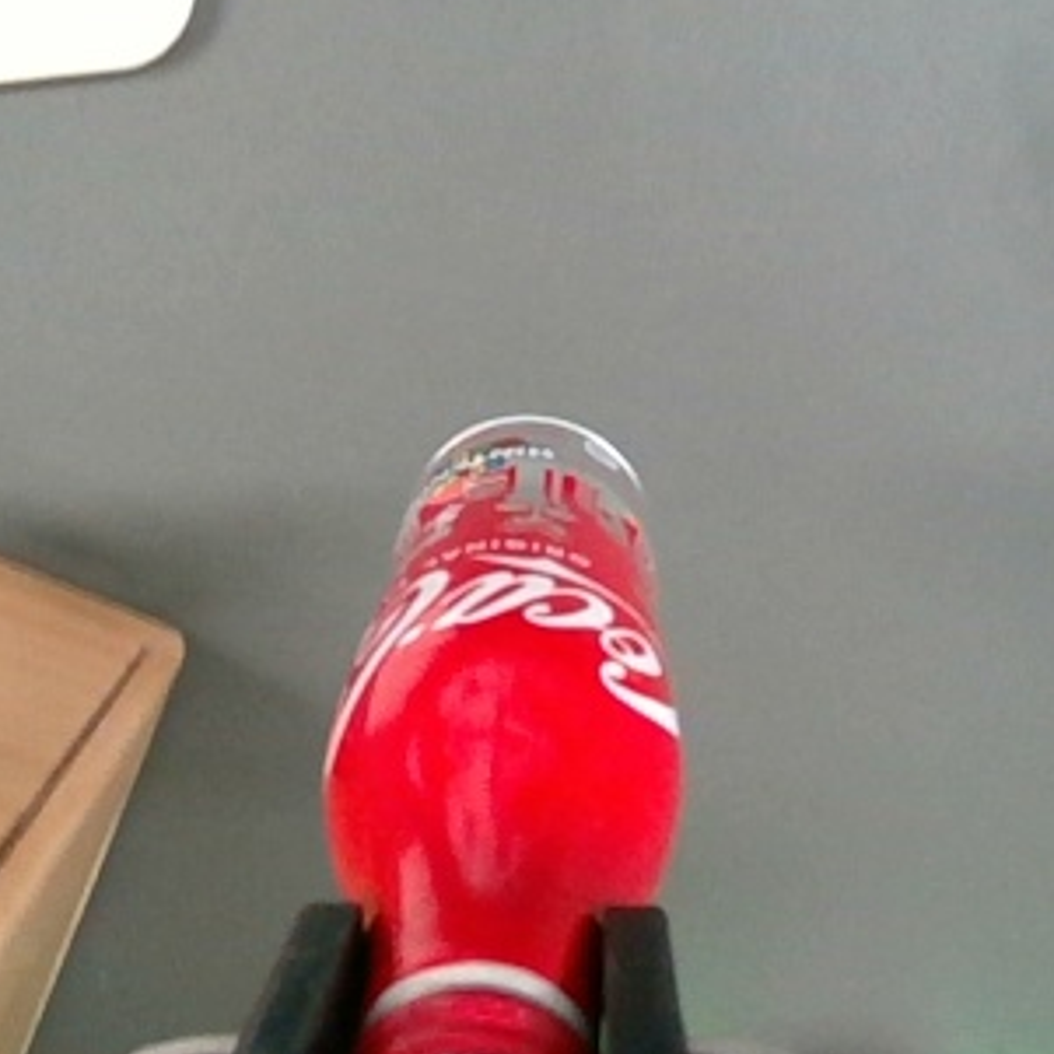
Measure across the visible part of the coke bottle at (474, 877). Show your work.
Actual size ~ 4.2 cm
Endpoints: (337, 877), (663, 877)
Size in pixels = 663 - 337 = 326 px
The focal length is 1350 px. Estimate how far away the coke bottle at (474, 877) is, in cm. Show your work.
Distance = focal length * actual size / size in pixels = 1350 * 4.2 / 326 = 17.4 cm
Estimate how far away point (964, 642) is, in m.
0.616
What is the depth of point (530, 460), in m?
0.263
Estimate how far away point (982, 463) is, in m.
0.588
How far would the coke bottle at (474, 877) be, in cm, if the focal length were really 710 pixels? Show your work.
Distance = focal length * actual size / size in pixels = 710 * 4.2 / 326 = 9.1 cm
